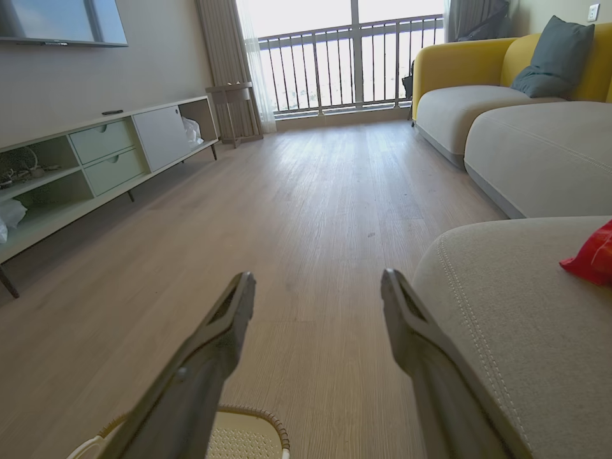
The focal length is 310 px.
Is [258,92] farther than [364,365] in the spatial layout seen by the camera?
Yes

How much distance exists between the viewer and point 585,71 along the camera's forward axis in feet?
4.290

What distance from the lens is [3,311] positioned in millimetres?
1066

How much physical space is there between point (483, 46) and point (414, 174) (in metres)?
1.330

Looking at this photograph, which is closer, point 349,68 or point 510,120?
point 510,120

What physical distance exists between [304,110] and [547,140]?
306.8cm

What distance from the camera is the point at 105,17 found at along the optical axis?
1871mm

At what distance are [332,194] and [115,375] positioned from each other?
1.168m

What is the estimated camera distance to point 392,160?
200.0 cm

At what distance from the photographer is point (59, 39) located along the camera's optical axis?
1579 millimetres

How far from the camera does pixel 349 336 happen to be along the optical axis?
76.4 centimetres

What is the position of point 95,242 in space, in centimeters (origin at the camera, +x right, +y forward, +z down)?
(-96.2, 146.4, 6.1)

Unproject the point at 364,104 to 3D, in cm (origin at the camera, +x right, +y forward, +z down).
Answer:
(66.0, 353.8, -140.5)

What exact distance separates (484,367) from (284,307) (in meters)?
0.654

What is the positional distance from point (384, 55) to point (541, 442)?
12.342 feet

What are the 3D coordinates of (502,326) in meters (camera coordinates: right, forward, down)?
(0.193, 0.302, 0.095)

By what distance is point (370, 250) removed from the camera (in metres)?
1.097

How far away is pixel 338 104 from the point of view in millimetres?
3586

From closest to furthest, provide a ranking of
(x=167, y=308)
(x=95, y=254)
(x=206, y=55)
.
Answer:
1. (x=167, y=308)
2. (x=95, y=254)
3. (x=206, y=55)

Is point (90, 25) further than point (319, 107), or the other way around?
point (319, 107)

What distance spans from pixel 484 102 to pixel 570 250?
55.75 inches

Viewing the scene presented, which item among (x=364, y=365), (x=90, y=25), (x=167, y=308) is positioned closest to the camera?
(x=364, y=365)

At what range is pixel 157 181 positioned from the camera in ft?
7.440
